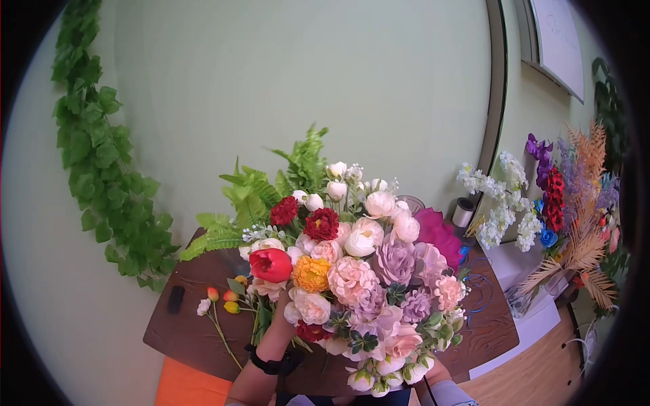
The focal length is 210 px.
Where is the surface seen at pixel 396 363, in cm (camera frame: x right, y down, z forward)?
(8.5, 17.9, 16.3)

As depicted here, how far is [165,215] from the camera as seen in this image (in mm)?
650

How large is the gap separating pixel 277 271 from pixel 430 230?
0.188 m

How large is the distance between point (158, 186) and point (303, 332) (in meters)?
0.675

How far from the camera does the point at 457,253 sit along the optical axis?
0.670 ft

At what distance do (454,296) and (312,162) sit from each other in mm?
274

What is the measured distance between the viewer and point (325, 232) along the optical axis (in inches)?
8.29

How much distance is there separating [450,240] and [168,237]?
3.232 feet

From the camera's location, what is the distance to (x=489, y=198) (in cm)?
64.1

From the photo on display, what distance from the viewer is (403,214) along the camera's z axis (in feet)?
0.711

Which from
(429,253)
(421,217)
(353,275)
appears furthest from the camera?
(421,217)

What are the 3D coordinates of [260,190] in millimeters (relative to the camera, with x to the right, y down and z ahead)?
(-72, -13, 249)

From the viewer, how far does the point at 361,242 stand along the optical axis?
0.594 ft

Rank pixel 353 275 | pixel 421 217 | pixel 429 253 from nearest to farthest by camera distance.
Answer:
pixel 353 275 < pixel 429 253 < pixel 421 217

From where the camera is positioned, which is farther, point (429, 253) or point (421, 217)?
point (421, 217)

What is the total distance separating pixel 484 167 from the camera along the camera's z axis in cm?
57.1

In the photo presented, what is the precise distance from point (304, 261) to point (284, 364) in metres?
0.284

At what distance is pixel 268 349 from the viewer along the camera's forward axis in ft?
0.937

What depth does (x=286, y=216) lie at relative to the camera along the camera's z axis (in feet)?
0.795

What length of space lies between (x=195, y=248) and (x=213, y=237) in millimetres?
31

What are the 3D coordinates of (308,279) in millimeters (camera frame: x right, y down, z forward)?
(-9, 77, 192)

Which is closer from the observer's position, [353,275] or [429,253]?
[353,275]
